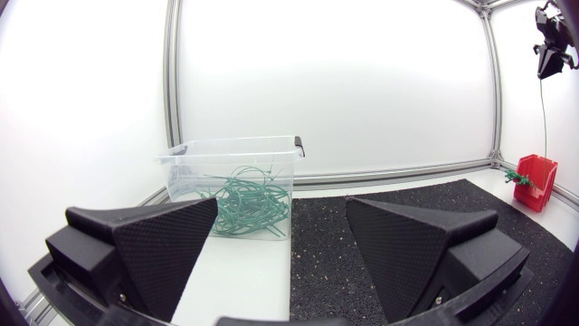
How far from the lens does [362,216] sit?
84 mm

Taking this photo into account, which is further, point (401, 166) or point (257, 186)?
point (401, 166)

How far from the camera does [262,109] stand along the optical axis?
1.982ft

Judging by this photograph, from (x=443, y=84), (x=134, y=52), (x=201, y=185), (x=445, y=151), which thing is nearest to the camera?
(x=201, y=185)

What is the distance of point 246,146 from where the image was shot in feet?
1.606

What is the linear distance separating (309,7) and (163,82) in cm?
52.0

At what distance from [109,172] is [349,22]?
2.532ft

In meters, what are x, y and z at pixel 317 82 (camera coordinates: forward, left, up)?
(0.581, -0.109, 0.192)

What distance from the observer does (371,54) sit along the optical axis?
0.553m

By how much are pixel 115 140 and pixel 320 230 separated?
0.488 meters

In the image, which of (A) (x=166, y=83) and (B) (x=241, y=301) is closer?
(B) (x=241, y=301)

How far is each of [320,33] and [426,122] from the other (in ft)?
1.541

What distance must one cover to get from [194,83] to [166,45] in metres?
0.172

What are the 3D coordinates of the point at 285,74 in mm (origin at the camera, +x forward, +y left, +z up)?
(580, -13, 216)

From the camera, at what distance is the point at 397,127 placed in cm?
59.5

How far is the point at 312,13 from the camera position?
1.752 ft

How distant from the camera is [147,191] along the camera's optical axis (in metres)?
0.472

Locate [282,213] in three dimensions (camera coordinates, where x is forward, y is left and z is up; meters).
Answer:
(0.350, -0.003, -0.115)

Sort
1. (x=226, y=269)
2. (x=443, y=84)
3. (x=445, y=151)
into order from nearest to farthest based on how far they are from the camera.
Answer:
(x=226, y=269) < (x=443, y=84) < (x=445, y=151)

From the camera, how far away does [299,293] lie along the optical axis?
21.8cm

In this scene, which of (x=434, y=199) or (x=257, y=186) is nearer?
(x=257, y=186)

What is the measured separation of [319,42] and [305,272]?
23.07 inches

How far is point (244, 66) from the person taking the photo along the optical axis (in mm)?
579
